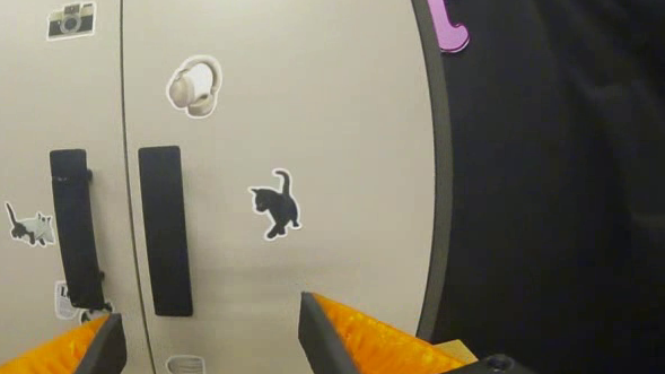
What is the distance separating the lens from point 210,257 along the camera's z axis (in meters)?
0.28

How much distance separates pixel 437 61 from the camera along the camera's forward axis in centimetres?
30.5

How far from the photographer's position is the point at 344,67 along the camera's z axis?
0.29 metres

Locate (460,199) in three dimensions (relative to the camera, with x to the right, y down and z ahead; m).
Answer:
(0.337, 0.041, 0.905)

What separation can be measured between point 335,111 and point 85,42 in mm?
229

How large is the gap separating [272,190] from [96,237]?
16.0cm

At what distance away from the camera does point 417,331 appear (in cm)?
34.5

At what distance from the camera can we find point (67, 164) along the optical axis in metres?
0.21

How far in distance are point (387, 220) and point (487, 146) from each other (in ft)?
2.30

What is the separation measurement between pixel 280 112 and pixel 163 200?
4.77 inches

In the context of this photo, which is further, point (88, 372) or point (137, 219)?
point (137, 219)

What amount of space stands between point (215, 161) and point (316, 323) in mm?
185

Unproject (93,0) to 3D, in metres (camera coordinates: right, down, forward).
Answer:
(-0.199, -0.193, 0.229)

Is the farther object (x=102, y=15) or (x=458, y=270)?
(x=458, y=270)

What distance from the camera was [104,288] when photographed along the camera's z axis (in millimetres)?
266

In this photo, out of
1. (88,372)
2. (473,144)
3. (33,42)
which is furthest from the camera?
(473,144)

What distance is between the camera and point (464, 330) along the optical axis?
969mm

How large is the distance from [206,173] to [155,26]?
0.15 metres

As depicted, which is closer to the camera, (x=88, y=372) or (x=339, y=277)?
(x=88, y=372)

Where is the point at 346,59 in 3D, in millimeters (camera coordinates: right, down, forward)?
(17, -119, 289)

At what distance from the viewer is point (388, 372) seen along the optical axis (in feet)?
0.34

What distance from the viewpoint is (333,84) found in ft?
0.95

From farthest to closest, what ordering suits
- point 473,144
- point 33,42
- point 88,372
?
point 473,144 > point 33,42 > point 88,372
